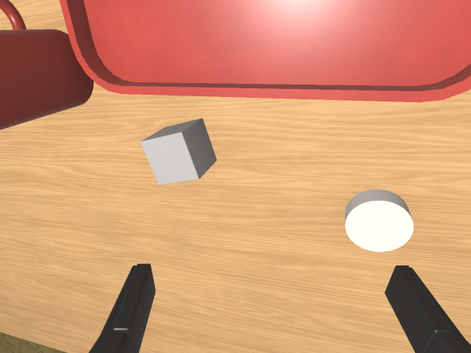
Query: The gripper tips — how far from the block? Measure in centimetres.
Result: 14.0
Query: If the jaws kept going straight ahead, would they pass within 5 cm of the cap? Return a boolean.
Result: false
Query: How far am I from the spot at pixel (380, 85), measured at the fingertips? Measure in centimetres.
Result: 15.8
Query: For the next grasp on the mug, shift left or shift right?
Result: left
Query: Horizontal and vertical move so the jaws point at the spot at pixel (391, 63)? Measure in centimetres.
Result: right 8.9, up 6.7
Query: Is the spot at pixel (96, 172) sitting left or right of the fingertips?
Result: left
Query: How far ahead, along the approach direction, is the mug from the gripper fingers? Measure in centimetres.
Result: 14.9
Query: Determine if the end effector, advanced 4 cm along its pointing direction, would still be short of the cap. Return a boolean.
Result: true
